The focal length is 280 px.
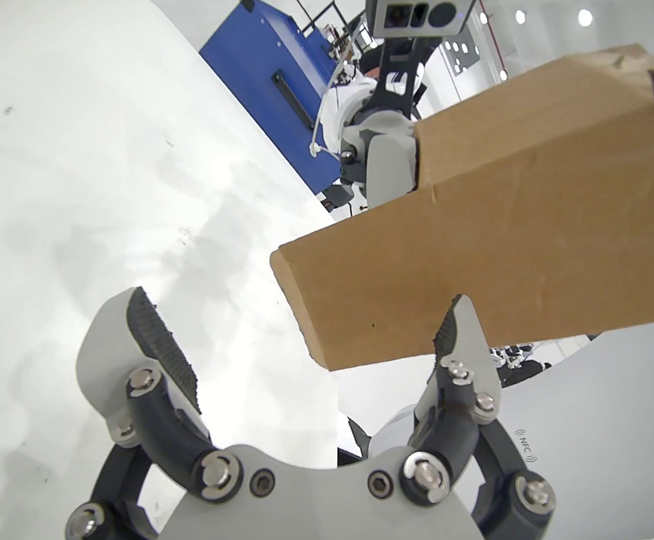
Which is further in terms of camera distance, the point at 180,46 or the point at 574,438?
the point at 180,46

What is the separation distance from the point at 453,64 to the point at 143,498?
7.670 meters

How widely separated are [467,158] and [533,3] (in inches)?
269.83

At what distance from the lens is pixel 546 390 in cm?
35.2

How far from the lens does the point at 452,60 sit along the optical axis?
580.7 centimetres

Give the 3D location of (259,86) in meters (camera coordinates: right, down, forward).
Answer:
(-0.147, -0.402, 0.619)

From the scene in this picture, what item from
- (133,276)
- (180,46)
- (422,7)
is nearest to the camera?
(422,7)

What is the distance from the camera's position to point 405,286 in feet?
0.449

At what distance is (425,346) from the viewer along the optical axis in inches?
5.99

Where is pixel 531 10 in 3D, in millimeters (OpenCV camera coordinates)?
(3390, -4316, 4472)

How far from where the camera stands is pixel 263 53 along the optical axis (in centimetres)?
58.9

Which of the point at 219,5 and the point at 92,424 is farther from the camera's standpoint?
the point at 219,5

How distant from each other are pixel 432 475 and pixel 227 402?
0.227 meters

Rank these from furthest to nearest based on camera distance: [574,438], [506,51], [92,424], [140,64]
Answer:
[506,51]
[140,64]
[574,438]
[92,424]

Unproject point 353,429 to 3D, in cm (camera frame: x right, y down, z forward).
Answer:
(9.2, 54.8, 91.3)

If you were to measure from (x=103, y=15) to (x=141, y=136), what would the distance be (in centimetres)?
20.9

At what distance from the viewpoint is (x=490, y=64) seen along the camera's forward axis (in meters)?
5.759

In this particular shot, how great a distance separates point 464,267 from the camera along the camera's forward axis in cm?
12.5

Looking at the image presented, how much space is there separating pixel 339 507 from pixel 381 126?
24.0 centimetres

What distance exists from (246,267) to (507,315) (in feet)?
0.953

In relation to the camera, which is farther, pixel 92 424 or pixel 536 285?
pixel 92 424

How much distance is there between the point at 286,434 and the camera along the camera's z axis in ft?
0.893

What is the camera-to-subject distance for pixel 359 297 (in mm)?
148
